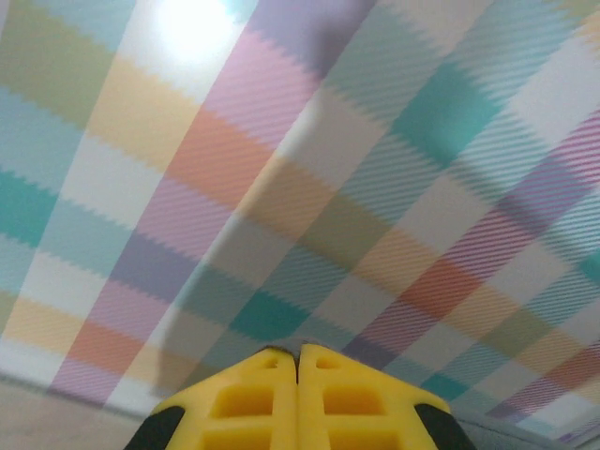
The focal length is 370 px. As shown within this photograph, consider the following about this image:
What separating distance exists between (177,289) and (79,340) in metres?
0.179

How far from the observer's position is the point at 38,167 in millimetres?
387

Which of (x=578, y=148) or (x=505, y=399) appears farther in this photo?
(x=505, y=399)

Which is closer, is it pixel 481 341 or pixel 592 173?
pixel 592 173

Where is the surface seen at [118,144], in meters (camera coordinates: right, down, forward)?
(-0.185, -0.083, 0.379)

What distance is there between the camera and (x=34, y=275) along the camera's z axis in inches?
18.06

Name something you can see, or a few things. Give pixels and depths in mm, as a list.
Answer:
- checked wall (329, 187): 417 mm

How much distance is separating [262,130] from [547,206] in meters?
0.356

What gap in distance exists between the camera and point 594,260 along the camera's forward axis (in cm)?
49.5

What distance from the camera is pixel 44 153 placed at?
1.244 ft

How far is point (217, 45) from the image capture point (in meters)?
0.336

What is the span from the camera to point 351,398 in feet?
0.240

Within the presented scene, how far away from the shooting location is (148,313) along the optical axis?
50.3cm

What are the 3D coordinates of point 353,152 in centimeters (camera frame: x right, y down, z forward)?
(6.2, -7.8, 39.6)

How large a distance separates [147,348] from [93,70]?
38.2cm

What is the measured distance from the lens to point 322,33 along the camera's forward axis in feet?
1.099

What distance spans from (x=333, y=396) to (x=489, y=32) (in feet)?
1.264

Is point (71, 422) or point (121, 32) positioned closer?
point (121, 32)
